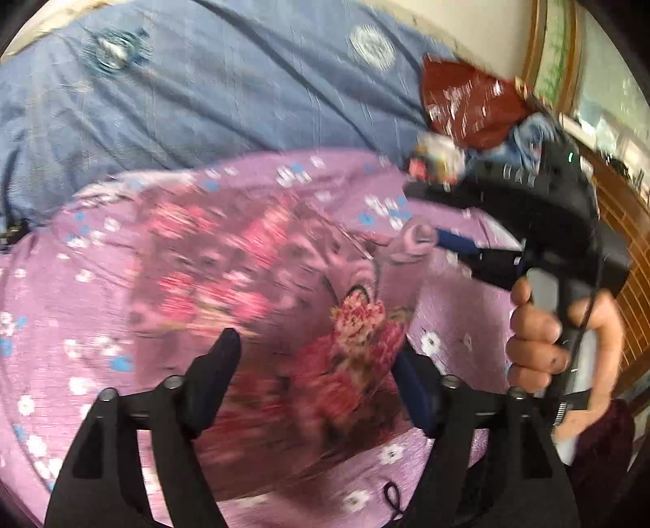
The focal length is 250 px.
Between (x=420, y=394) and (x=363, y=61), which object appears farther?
(x=363, y=61)

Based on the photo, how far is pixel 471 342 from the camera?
22.2 cm

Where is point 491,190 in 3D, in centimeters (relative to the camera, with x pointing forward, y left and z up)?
(13.1, -12.0, 5.1)

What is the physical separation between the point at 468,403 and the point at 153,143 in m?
0.49

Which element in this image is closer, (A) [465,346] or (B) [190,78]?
(A) [465,346]

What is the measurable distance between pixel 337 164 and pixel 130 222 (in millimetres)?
345

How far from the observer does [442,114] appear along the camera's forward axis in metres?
0.49

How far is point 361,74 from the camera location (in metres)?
0.40

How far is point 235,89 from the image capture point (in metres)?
0.35

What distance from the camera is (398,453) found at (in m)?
0.14

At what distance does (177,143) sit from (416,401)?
466 millimetres

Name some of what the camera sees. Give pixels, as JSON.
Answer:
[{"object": "small maroon-and-pink patterned garment", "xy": [260, 260]}]

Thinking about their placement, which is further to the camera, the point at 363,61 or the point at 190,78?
the point at 363,61

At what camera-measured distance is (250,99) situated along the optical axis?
1.204ft

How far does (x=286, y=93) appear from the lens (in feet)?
1.26

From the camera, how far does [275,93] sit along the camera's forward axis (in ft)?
1.24

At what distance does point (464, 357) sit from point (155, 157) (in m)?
0.53

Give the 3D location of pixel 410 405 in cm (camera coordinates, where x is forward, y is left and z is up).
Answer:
(7.7, -3.6, -5.2)
